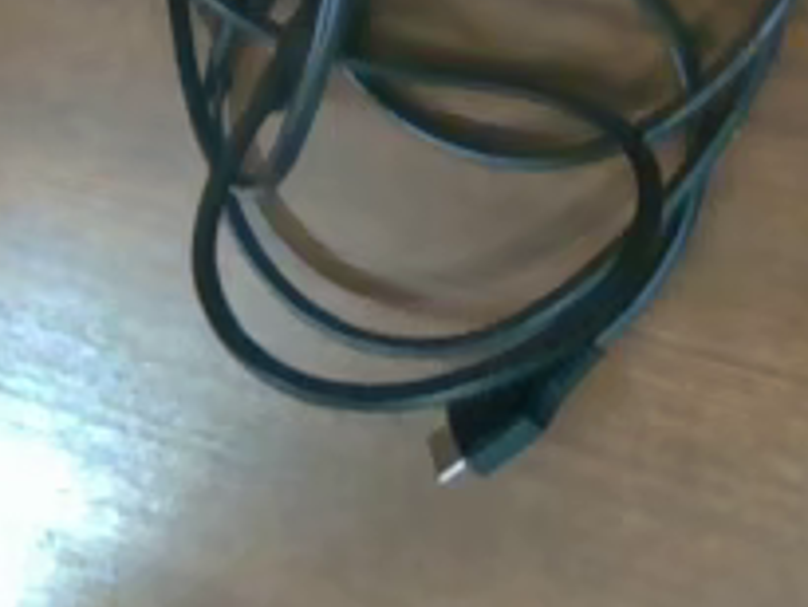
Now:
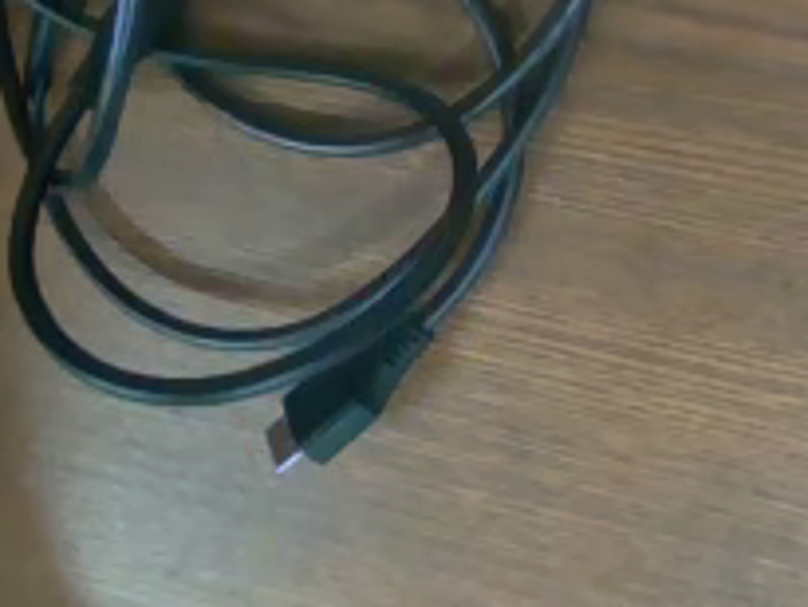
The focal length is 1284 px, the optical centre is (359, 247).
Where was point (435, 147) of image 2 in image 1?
[618, 165]
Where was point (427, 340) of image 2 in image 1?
[597, 359]
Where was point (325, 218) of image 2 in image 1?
[498, 230]
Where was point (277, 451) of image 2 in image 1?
[439, 460]
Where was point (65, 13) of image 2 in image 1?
[250, 18]
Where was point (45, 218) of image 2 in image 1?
[225, 219]
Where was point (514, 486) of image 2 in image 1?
[678, 509]
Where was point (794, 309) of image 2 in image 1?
out of view
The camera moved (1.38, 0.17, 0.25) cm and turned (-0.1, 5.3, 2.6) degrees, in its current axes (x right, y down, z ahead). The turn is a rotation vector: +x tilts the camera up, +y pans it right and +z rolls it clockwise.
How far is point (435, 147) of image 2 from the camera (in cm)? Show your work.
Match in image 1: (618, 165)
Lens distortion: small
With the camera's turn undone = (618, 165) rotated by (0.1, -5.3, -2.6) degrees = (492, 155)
Shift in x = 492 - 435 = 57 px
Pixels from centre = 492 - 359 = 133 px
Depth = (focal length * move right - pixels from centre * move ahead) / shift = (1284 * 1.38 - 133 * 0.25) / 57 = (1771.92 - 33.25) / 57 = 1738.67 / 57 = 30.5 cm
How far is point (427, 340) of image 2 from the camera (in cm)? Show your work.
Match in image 1: (597, 359)
Lens distortion: small
With the camera's turn undone = (597, 359) rotated by (0.1, -5.3, -2.6) degrees = (481, 347)
Shift in x = 481 - 427 = 54 px
Pixels from centre = 481 - 359 = 122 px
Depth = (focal length * move right - pixels from centre * move ahead) / shift = (1284 * 1.38 - 122 * 0.25) / 54 = (1771.92 - 30.5) / 54 = 1741.42 / 54 = 32.2 cm
